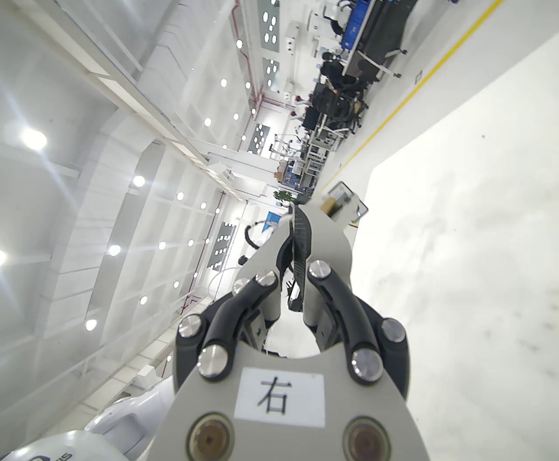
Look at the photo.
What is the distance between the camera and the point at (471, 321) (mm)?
Approx. 239mm

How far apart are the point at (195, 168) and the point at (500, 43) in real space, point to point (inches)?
Approx. 232.0in

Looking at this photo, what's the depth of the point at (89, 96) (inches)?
Approx. 109.3in

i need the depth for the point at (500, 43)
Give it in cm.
Approx. 114.2cm

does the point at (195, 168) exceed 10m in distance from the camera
No

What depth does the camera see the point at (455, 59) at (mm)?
Approx. 1609mm

